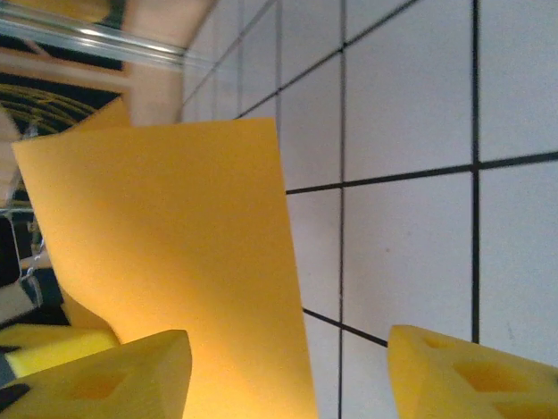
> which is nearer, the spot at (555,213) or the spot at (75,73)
spot at (555,213)
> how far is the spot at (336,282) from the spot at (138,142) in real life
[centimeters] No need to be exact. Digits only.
17
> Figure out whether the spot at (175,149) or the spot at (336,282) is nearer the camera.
spot at (175,149)
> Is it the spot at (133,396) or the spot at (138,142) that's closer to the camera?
spot at (133,396)
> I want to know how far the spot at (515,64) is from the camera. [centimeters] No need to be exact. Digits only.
15
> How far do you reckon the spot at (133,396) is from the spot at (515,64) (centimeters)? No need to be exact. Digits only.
18
